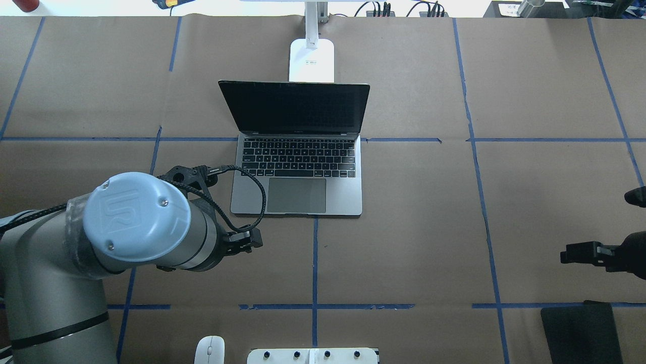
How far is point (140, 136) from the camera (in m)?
0.895
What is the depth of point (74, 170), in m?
0.859
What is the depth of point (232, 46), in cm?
99.8
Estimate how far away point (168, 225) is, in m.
0.310
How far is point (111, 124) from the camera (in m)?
0.906
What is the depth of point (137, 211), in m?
0.299
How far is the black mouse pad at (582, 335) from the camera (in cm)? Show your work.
Real size ≈ 14.4 cm
Endpoints: (546, 335), (618, 335)
Size in the image = 618 - 546 = 72 px
Focal length ≈ 350 px
Distance from the camera = focal length * real size / size in the image = 350 * 14.4 / 72 = 70.0 cm
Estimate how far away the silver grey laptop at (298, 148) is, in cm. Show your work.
Real size ≈ 31.3 cm
Endpoints: (236, 148), (361, 148)
Size in the image = 361 - 236 = 125 px
Distance from the camera = focal length * real size / size in the image = 350 * 31.3 / 125 = 87.6 cm
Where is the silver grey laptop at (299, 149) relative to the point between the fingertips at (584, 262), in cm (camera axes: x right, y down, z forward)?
-55.2, -23.0, 21.4
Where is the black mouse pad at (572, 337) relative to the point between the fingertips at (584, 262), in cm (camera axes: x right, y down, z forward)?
3.0, 17.5, 7.5
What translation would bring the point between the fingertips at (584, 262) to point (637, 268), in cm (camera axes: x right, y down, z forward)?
-1.7, -2.1, -13.2
